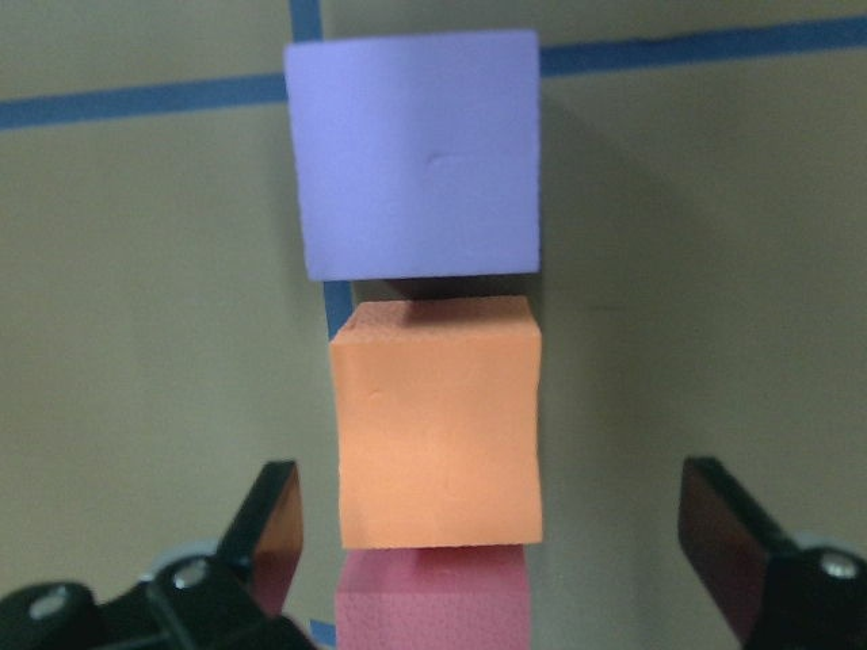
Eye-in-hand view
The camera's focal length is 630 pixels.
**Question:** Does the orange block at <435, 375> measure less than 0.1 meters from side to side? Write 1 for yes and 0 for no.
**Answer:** 1

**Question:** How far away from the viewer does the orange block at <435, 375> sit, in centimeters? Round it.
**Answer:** 17 centimeters

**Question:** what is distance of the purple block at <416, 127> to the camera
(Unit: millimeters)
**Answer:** 154 millimeters

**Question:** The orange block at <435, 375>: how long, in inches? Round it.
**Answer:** 3 inches

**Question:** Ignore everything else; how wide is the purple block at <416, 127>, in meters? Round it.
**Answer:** 0.06 meters

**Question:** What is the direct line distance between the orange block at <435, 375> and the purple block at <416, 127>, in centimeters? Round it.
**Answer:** 6 centimeters

